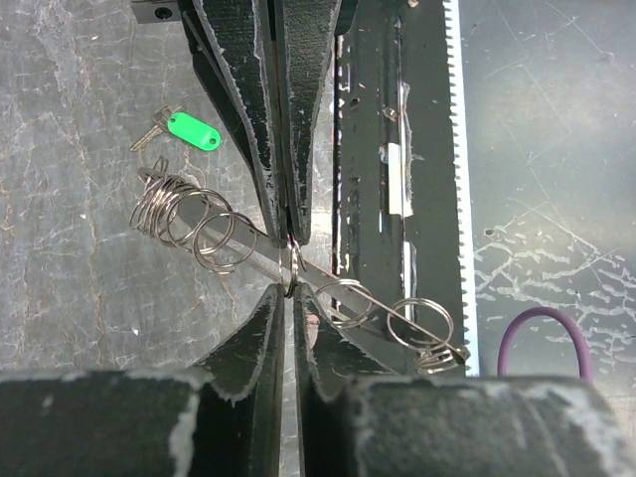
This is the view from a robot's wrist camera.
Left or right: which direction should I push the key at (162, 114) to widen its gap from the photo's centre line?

left

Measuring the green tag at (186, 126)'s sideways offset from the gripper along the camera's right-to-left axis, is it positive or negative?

positive

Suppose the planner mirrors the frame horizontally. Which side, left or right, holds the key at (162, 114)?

right

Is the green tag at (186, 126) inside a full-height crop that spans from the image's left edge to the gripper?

yes

